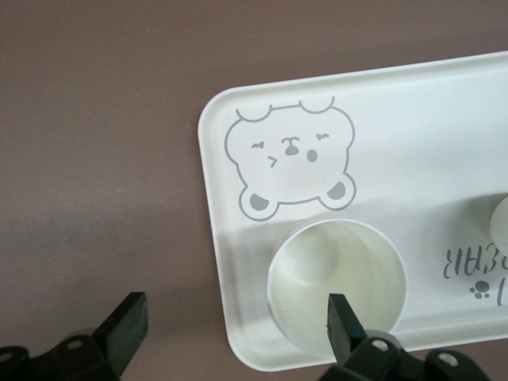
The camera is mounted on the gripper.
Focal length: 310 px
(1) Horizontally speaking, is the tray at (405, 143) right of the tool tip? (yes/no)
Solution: Yes.
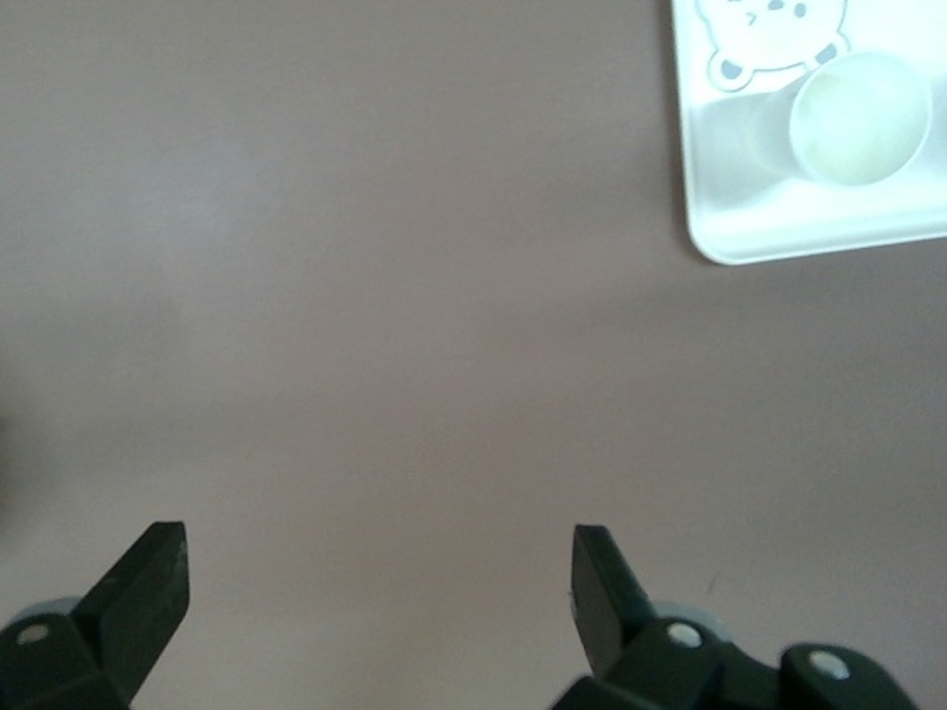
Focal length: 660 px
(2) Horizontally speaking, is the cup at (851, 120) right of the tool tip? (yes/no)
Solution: Yes.
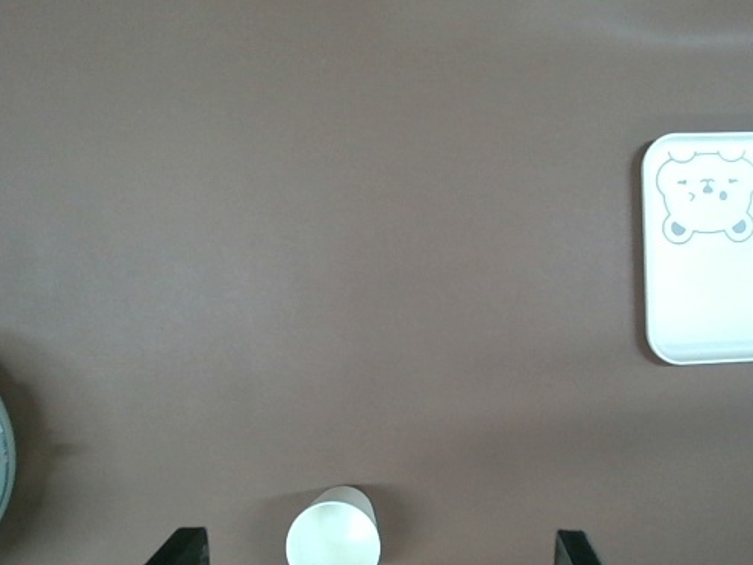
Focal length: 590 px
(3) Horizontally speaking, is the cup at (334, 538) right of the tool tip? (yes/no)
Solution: No.
